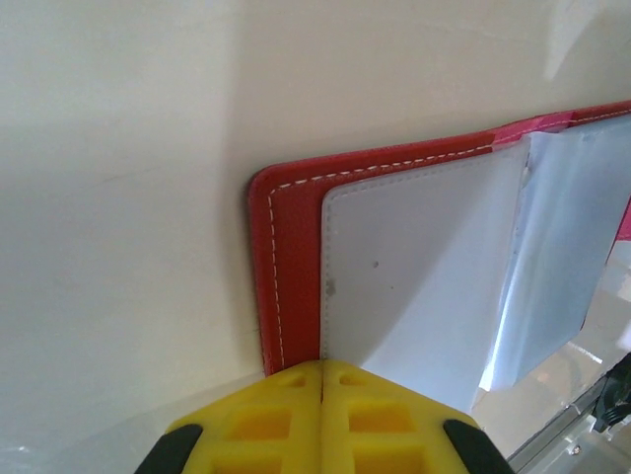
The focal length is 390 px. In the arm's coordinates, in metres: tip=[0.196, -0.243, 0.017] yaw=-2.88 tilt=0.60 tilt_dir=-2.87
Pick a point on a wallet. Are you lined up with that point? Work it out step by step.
Wallet: at (437, 264)
Going straight down, the gripper lands at: (315, 372)
Error right in the picture: about 0.033 m
Error up in the picture: about 0.023 m
Picture right, in the arm's axes = (cos(yaw), sin(yaw)) = (cos(-2.88), sin(-2.88)) = (-0.966, -0.259)
Picture up, in the arm's axes = (-sin(yaw), cos(yaw)) = (0.259, -0.966)
Move = error right * picture right + error up * picture up = 0.033 * (-0.966, -0.259) + 0.023 * (0.259, -0.966) = (-0.026, -0.031) m
New position = tip + move = (0.196, -0.243) + (-0.026, -0.031) = (0.170, -0.274) m
Length of the move = sqrt((-0.026)^2 + (-0.031)^2) = 0.040 m
Lined up (within 0.02 m)? 0.040 >= 0.02, so no
